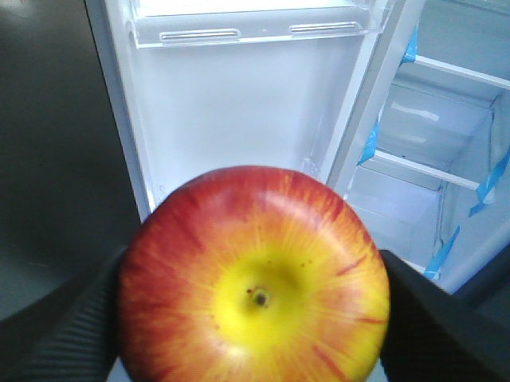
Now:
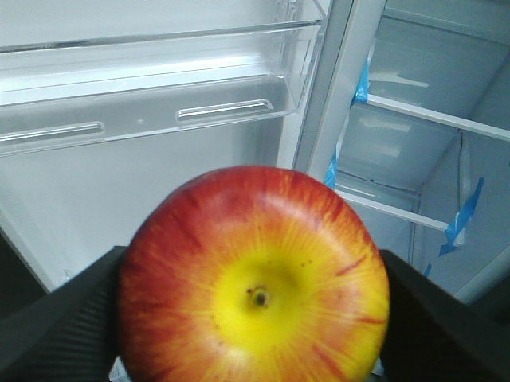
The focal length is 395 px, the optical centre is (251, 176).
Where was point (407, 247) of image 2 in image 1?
[435, 216]
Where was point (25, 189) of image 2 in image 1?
[151, 98]
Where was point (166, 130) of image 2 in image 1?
[281, 39]
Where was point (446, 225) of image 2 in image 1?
[477, 185]
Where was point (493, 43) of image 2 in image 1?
out of view
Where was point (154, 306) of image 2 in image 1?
on the gripper
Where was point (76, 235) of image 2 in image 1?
[173, 150]
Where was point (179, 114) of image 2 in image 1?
[290, 28]
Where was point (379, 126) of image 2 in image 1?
[415, 102]
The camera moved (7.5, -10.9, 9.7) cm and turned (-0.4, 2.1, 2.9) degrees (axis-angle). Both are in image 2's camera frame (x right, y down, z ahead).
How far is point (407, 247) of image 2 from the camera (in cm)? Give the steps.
Same point in image 1: (435, 216)
Lens distortion: small
Without the rotation = (435, 216) rotated by (0.4, -2.1, -2.9) degrees = (419, 204)
Parallax in y = 204 - 247 = -43 px
Pixels from centre = 204 - 176 = 28 px
Depth = (focal length * move down - pixels from centre * move ahead) / parallax = (395 * (-10.9) - 28 * 9.7) / (-43) = (-4305.5 - 271.6) / (-43) = -4577.1 / (-43) = 106.4 cm
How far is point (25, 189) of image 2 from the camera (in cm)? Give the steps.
Same point in image 1: (151, 98)
Lens distortion: small
Without the rotation = (151, 98) rotated by (0.4, -2.1, -2.9) degrees = (131, 100)
Parallax in x = 131 - 25 = 106 px
Pixels from centre = 131 - 251 = -120 px
Depth = (focal length * move right - pixels from centre * move ahead) / parallax = (395 * 7.5 - (-120) * 9.7) / 106 = (2962.5 - (-1164)) / 106 = 4126.5 / 106 = 38.9 cm
